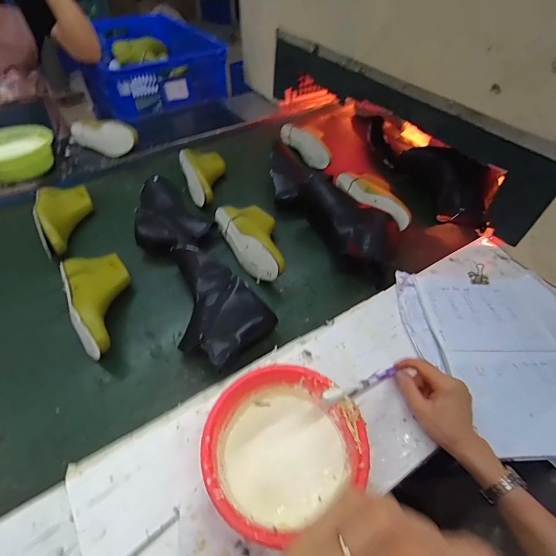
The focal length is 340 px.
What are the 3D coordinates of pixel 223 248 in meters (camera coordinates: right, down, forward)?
(-0.122, -0.066, 0.764)

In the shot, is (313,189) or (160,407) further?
(313,189)

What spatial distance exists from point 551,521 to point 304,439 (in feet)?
0.930

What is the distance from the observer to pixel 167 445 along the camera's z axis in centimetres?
45.7

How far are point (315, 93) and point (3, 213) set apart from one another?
3.317 ft

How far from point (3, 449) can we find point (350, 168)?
1.075 m

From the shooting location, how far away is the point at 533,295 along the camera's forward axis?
648 millimetres

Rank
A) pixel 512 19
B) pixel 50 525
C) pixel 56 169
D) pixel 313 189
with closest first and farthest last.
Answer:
pixel 50 525
pixel 512 19
pixel 313 189
pixel 56 169

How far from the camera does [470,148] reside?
0.720m

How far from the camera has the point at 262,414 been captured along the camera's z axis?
479 millimetres

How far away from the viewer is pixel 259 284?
0.701 m

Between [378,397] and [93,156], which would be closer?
[378,397]

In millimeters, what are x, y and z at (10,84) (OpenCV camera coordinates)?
(-782, -565, 1001)

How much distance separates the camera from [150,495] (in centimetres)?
42.1

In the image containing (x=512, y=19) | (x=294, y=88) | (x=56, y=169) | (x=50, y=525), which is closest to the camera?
(x=50, y=525)

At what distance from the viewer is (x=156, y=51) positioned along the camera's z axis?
141.3 centimetres

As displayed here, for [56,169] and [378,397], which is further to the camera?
[56,169]

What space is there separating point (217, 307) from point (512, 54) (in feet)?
2.046

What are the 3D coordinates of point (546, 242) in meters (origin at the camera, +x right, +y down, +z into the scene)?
(0.508, -0.068, 0.648)

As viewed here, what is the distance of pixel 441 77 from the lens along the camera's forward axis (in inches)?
29.42

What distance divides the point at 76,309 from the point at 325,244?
1.644 ft

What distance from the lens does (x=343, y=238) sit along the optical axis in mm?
726

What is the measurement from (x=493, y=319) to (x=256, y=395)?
44.3 centimetres
